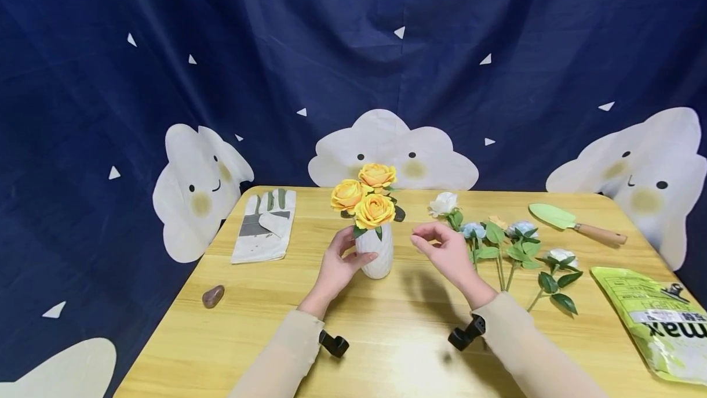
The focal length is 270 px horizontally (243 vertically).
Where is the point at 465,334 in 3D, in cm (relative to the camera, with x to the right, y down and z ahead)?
(16.2, 21.7, 38.6)

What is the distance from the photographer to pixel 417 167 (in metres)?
0.716

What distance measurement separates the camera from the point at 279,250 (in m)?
0.640

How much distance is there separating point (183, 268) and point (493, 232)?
677 millimetres

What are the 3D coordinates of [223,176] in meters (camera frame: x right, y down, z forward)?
(-0.352, -0.069, 0.751)

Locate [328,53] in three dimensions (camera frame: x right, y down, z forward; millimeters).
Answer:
(-49, -315, 535)

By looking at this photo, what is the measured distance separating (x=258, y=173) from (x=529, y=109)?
708 millimetres

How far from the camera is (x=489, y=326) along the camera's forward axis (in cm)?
36.4

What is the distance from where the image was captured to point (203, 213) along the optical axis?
66.2 cm

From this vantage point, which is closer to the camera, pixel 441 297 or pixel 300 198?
pixel 441 297

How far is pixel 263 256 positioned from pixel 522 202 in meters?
0.656

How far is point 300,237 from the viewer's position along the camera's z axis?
65.7 cm

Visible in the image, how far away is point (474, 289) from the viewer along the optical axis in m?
0.385

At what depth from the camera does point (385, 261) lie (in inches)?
20.23

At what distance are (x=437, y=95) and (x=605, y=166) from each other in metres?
0.454

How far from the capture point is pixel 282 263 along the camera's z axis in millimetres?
613

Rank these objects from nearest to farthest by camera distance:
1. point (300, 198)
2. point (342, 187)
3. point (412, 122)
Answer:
point (342, 187) → point (412, 122) → point (300, 198)

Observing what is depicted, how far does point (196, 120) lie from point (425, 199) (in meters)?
0.616

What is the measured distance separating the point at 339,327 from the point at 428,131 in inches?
19.86

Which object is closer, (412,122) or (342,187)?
(342,187)

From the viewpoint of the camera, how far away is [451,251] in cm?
40.6

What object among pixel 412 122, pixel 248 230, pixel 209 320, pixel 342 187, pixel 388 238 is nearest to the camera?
pixel 342 187

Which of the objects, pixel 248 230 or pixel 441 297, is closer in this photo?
pixel 441 297
